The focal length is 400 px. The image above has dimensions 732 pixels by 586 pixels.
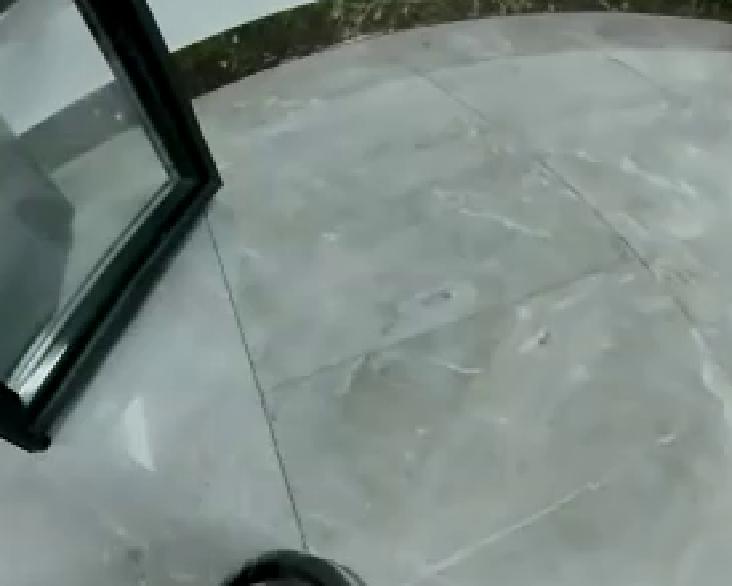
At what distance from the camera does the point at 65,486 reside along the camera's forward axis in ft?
0.92

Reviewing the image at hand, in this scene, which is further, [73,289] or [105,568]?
[73,289]

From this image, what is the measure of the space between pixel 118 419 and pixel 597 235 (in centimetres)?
53.5

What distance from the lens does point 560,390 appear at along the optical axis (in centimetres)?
33.3

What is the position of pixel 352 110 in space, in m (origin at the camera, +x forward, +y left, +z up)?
(0.652, 0.011, 0.286)

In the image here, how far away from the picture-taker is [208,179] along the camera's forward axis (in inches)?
18.92

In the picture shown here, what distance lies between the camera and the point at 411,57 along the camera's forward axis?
2.571 ft

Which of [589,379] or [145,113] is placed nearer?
[589,379]

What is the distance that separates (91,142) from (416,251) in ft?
1.12

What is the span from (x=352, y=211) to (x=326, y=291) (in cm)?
12.3

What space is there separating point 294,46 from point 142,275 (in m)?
0.65

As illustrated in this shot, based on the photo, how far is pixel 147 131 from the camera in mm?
409

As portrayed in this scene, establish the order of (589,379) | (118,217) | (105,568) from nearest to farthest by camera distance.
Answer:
(105,568) < (589,379) < (118,217)

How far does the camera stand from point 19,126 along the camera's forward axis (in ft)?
0.88

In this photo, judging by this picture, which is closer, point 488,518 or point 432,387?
point 488,518

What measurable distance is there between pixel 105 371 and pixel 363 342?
10.80 inches

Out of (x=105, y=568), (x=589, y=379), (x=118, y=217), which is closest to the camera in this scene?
(x=105, y=568)

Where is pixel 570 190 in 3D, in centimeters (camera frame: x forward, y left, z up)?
(49.9, -24.3, 12.7)

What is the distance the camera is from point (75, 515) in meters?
0.26

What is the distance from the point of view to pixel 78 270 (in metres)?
0.35

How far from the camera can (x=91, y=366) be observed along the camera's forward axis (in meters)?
0.37

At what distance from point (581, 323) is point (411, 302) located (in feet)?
0.52

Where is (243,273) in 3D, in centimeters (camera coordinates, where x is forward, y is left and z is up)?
(43.7, 13.1, 2.5)
